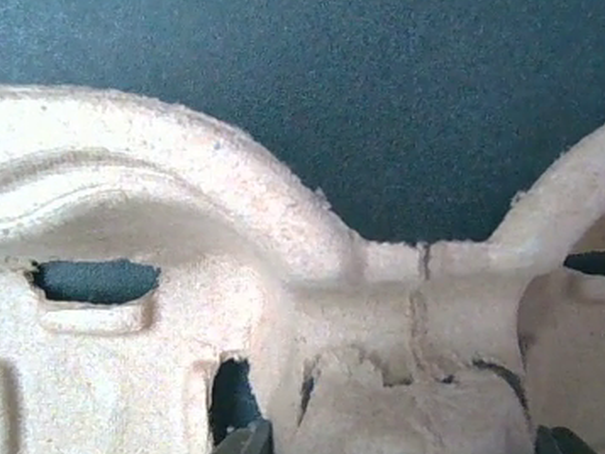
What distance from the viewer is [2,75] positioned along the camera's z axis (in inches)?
4.74

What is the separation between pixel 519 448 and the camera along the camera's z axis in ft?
0.262

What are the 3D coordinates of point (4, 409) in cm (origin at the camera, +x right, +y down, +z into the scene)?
(-5.2, 3.2, 12.4)

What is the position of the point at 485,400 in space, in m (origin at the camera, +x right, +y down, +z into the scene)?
(0.023, 0.021, 0.079)

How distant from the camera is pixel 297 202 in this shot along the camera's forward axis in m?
0.077

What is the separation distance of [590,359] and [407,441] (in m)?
0.074

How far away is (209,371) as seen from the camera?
12.2 cm

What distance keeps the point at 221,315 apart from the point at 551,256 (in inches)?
2.46

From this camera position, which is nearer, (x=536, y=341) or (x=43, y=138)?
(x=43, y=138)

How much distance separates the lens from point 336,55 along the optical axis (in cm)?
12.3

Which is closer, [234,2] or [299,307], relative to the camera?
[299,307]

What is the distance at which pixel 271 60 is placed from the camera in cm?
12.2

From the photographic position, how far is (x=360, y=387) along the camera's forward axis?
3.18 inches

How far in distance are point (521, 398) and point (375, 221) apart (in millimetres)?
52

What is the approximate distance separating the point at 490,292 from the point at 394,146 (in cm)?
5.0

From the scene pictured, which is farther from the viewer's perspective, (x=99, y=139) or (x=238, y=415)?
(x=238, y=415)

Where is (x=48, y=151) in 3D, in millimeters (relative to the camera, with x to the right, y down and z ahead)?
(-29, -9, 80)

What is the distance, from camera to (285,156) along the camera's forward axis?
0.125 meters

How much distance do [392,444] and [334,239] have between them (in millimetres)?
24

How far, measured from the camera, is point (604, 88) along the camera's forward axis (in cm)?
12.5
